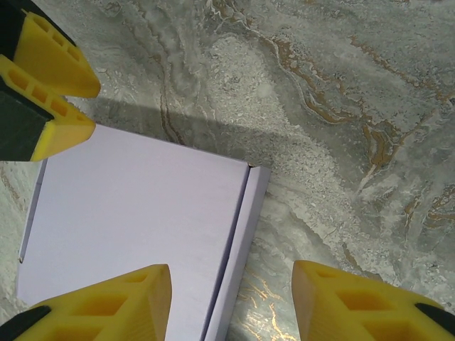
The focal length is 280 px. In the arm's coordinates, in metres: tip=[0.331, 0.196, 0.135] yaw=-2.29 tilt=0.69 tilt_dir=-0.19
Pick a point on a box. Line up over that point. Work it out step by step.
Box: pixel (126, 202)
Going straight down, the gripper lands at: (293, 239)
Error right in the picture ~ -0.118 m
Error up in the picture ~ 0.028 m
Picture right, in the arm's axes = (cos(yaw), sin(yaw)) = (cos(-2.29), sin(-2.29)) = (-0.659, -0.752)
Picture up, in the arm's axes = (-sin(yaw), cos(yaw)) = (0.752, -0.659)
Move = error right * picture right + error up * picture up = -0.118 * (-0.659, -0.752) + 0.028 * (0.752, -0.659) = (0.099, 0.070) m
Goal = tip + move = (0.331, 0.196) + (0.099, 0.070) = (0.430, 0.266) m
Length of the move = sqrt(0.099**2 + 0.070**2) = 0.121 m
Lined up before moving (within 0.02 m)? 0.121 >= 0.02, so no
